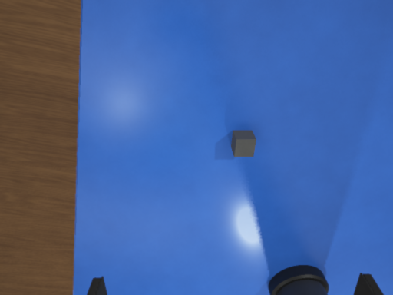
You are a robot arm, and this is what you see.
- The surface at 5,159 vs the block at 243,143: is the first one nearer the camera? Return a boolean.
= false
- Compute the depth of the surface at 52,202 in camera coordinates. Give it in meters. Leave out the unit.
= 1.541
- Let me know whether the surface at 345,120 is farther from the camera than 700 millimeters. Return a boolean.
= false
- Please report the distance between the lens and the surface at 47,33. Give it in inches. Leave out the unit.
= 44.5
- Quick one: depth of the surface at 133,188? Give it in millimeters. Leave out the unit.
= 359
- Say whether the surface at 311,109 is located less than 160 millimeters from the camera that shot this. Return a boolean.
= false
